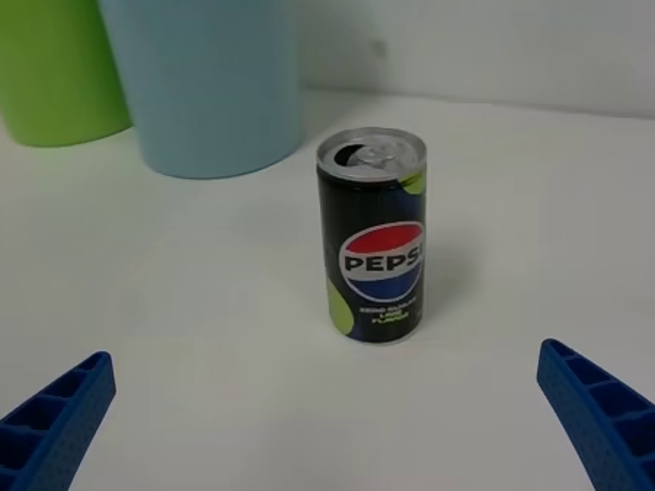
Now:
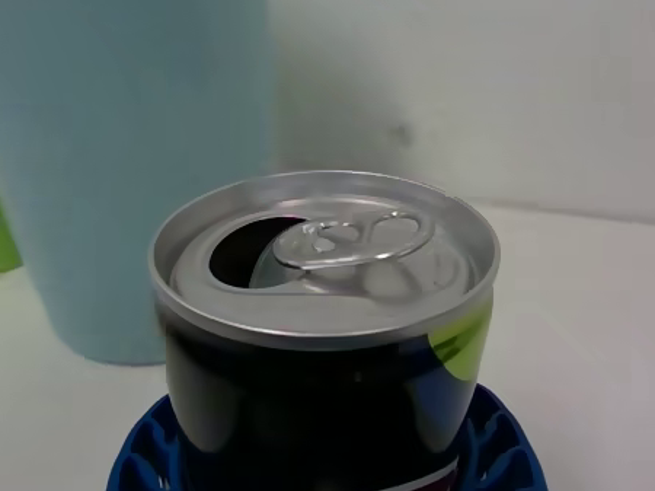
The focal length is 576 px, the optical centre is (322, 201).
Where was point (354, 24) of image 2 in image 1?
out of view
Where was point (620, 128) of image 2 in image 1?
[526, 38]
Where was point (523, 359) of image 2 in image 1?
[444, 171]
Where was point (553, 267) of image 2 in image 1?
[475, 129]
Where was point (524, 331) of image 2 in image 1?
[448, 160]
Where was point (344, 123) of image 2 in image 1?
[339, 39]
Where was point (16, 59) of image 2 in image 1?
out of view
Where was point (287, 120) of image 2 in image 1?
[298, 37]
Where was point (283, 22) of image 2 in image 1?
out of view
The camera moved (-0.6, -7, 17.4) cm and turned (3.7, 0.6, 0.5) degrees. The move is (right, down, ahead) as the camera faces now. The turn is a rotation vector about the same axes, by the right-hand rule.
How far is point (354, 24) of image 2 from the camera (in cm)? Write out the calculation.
In image 1: out of view, so can't triangulate
Estimated depth ≈ 38.2 cm
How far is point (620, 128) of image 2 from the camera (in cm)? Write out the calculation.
In image 1: (526, 38)
Lens distortion: small
With the camera's turn undone = (526, 38) rotated by (-3.7, -0.6, -0.5) degrees = (515, 76)
Parallax in x = 515 − 620 = -105 px
Pixels from centre = 515 − 322 = 193 px
Depth = (focal length × move right − pixels from centre × move ahead) / parallax = (576 × (-0.6) − 193 × 17.4) / (-105) = (-345.6 − 3358.2) / (-105) = -3703.8 / (-105) = 35.3 cm
